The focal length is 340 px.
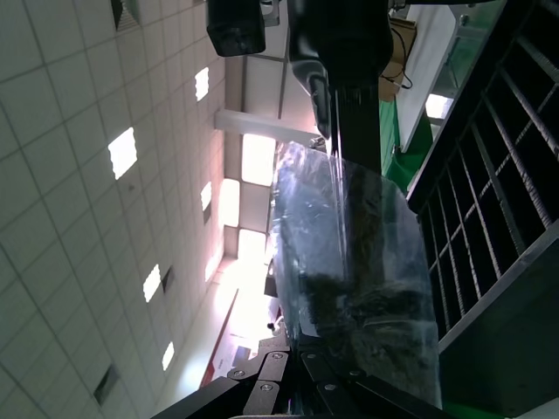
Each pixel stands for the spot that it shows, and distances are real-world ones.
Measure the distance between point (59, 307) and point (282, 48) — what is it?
635.7 centimetres

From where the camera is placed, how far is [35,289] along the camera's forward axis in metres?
3.61

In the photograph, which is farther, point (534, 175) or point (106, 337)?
point (106, 337)

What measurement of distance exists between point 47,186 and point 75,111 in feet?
2.85

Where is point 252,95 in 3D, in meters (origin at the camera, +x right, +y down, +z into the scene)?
(-0.577, -2.668, 8.121)

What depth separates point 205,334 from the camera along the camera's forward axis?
8.84 m

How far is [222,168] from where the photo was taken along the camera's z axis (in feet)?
29.88

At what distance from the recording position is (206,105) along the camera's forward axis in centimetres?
724.2

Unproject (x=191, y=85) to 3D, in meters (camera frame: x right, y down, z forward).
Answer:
(-1.595, -2.279, 6.373)

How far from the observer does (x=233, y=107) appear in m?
8.38

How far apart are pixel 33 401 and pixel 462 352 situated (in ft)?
16.63

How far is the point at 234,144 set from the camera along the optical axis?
875.8cm

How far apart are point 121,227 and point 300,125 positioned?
456.9 cm

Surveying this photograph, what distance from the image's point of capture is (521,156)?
0.35m

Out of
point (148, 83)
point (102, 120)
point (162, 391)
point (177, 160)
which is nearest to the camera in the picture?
point (102, 120)

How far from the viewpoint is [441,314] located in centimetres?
46.9

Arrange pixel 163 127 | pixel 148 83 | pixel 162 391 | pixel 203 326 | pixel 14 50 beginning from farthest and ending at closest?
pixel 203 326
pixel 162 391
pixel 163 127
pixel 148 83
pixel 14 50

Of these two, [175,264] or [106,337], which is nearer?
[106,337]

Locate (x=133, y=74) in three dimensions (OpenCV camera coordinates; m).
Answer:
(-1.941, -1.799, 4.586)

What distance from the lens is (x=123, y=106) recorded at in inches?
177.23

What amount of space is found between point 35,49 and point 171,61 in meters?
2.62

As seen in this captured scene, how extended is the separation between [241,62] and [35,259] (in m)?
5.95

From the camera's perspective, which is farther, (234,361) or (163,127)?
(234,361)
